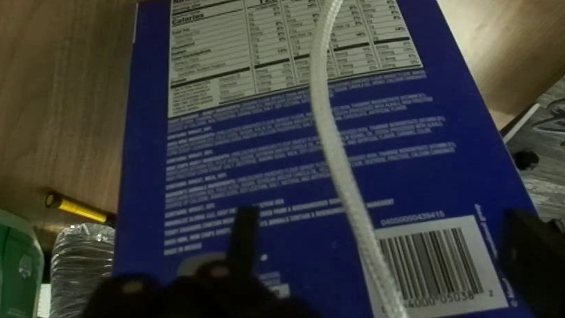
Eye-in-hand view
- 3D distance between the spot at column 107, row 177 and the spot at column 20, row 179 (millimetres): 65
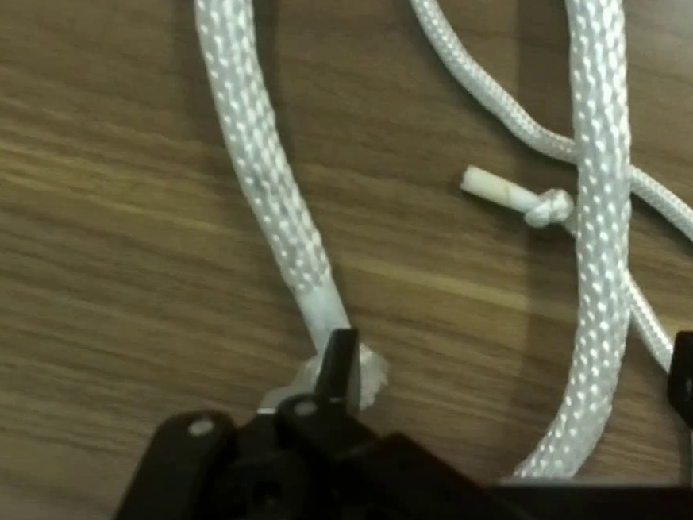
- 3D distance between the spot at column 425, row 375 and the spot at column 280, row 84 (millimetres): 93
